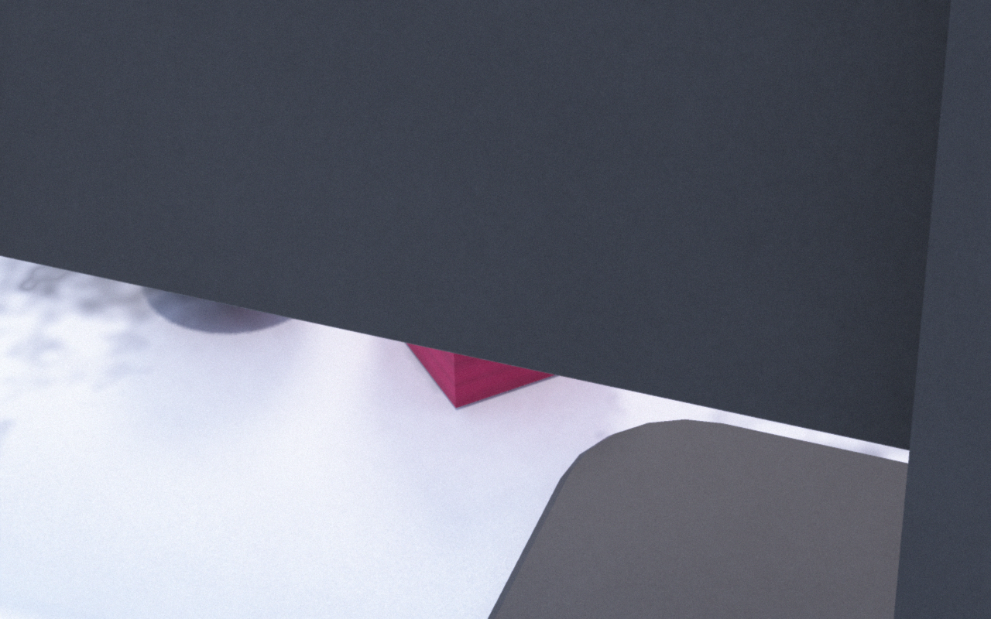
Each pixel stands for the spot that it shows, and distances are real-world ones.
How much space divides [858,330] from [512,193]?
2.16 inches

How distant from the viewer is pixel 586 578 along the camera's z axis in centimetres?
51.2

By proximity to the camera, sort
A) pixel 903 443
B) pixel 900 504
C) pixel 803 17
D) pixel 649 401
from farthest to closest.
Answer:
pixel 649 401, pixel 900 504, pixel 903 443, pixel 803 17

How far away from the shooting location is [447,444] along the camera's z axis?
1.830ft

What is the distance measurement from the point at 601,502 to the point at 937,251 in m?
0.176

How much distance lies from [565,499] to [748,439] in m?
0.039

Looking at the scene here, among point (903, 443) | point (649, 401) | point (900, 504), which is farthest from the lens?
point (649, 401)

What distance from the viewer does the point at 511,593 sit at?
509mm

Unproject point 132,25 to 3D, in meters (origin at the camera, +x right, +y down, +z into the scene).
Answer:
(-0.055, -0.043, 0.422)

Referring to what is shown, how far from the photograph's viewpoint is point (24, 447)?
0.560m

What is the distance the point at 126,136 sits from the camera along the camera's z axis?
1.430ft

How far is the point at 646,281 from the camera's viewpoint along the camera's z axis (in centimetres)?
41.7

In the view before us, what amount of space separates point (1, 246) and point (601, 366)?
0.342 ft

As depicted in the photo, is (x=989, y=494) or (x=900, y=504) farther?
(x=900, y=504)

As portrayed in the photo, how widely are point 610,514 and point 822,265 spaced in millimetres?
133

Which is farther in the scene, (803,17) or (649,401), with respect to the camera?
(649,401)

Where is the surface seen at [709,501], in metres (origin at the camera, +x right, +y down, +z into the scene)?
(0.041, 0.036, 0.528)

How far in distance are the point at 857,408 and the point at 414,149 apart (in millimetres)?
77

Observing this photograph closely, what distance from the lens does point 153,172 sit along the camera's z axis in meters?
0.438

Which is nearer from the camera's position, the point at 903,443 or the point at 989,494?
the point at 989,494

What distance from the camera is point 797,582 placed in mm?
510

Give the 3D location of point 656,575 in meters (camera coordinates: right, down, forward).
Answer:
(0.030, 0.049, 0.512)

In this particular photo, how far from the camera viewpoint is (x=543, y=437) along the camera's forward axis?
559 millimetres
